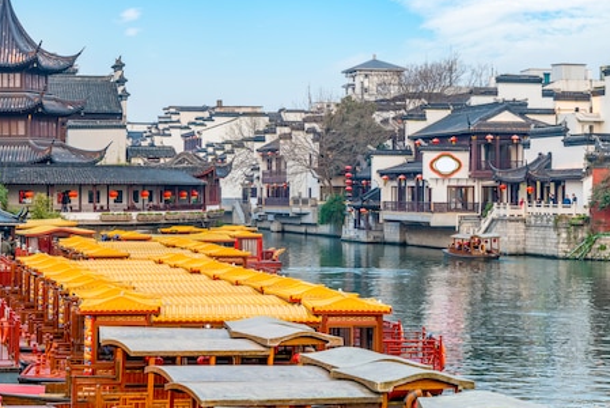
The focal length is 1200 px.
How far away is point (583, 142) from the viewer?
68039 mm

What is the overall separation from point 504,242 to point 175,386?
5645cm

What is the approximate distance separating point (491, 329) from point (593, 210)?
2985 centimetres

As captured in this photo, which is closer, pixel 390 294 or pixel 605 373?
pixel 605 373

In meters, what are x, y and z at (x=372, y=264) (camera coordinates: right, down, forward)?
(3.63, 3.23, 64.41)

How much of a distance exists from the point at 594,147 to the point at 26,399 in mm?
52840

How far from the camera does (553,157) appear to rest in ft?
233

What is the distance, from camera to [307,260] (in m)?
68.0

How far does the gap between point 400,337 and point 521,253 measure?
45.0 meters

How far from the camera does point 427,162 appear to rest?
77.6 metres

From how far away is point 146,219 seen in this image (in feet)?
228

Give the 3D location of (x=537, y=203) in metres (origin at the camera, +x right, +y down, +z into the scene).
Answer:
(13.75, -0.04, 71.38)

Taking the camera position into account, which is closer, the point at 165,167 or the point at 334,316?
the point at 334,316

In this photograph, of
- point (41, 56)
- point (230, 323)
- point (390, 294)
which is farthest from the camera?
point (41, 56)

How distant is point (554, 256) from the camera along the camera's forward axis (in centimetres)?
6662

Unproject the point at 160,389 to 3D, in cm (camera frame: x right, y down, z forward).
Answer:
(-217, 279, 1808)

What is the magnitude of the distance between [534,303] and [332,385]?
101ft

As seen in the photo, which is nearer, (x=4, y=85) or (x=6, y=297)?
(x=6, y=297)

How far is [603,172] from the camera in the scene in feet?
220

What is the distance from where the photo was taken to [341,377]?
51.0ft

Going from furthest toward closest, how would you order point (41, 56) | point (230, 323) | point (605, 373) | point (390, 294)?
point (41, 56) → point (390, 294) → point (605, 373) → point (230, 323)

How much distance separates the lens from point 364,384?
1505 cm

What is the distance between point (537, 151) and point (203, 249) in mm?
37295
